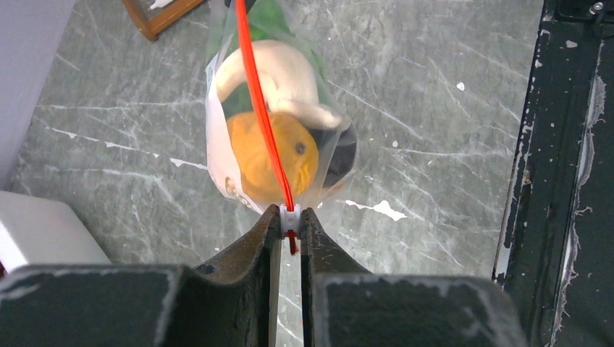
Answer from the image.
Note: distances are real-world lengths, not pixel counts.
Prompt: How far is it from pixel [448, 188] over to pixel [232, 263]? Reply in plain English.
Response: That's roughly 34.0 cm.

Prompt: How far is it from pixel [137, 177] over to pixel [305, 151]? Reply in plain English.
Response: That's roughly 36.5 cm.

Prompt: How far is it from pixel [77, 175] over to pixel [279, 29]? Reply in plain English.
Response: That's roughly 43.5 cm.

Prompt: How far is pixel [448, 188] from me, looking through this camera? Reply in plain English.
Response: Roughly 36.5 cm.

